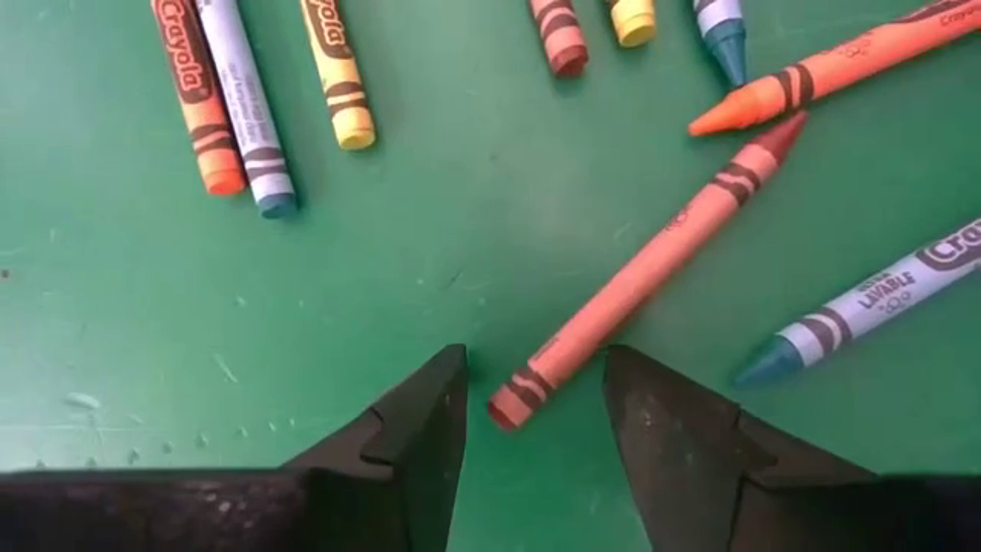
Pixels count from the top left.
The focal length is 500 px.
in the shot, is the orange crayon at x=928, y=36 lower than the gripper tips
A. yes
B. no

B.

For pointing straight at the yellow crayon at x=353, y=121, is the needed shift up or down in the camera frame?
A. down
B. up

B.

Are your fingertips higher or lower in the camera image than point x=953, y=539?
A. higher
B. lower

A.

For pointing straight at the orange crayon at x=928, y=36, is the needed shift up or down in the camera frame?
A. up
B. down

A.

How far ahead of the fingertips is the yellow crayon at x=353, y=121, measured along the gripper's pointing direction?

0.013 m

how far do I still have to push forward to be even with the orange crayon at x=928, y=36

0.012 m

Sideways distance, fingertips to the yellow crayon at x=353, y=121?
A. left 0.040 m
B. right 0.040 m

A.

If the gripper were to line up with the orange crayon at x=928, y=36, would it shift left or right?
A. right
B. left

A.

